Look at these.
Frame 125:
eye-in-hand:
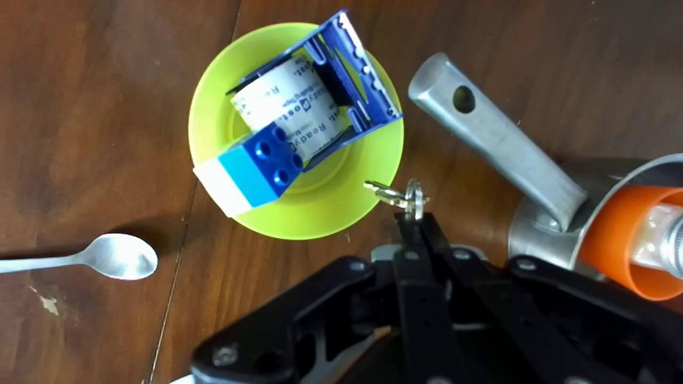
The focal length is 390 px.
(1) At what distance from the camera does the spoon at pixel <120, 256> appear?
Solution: Somewhere near 24.2 centimeters.
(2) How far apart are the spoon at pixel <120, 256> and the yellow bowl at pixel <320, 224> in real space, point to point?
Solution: It's about 12.5 centimeters.
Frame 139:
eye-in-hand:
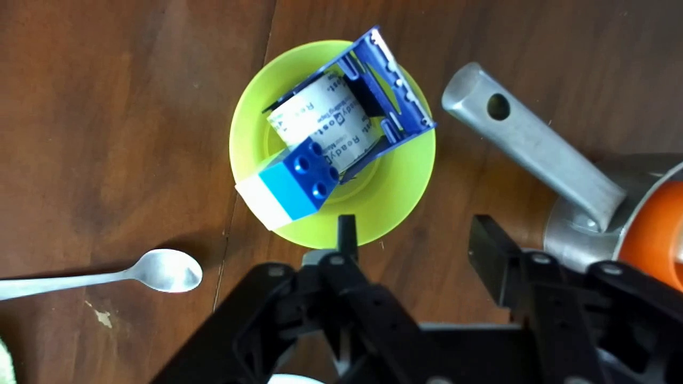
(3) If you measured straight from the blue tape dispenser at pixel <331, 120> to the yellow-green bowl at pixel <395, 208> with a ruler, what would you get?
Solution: Roughly 7.2 centimeters in a straight line.
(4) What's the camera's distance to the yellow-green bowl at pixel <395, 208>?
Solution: About 24.9 centimeters.
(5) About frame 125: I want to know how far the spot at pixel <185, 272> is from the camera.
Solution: I'd estimate 26.4 centimeters.
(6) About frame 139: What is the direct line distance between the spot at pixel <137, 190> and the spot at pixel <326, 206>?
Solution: They're about 12.2 centimeters apart.
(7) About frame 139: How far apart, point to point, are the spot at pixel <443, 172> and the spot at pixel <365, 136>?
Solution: 9.5 centimeters
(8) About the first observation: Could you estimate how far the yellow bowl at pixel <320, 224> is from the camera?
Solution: Maybe 24.0 centimeters.
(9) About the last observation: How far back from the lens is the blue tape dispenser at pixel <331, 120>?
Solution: I'd say 21.7 centimeters.
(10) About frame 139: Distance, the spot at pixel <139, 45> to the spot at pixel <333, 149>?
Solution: Somewhere around 13.4 centimeters.
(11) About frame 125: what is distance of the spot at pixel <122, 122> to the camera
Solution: About 23.5 centimeters from the camera.
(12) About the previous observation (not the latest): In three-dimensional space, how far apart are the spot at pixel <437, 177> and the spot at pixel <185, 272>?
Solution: Around 19.3 centimeters, point to point.
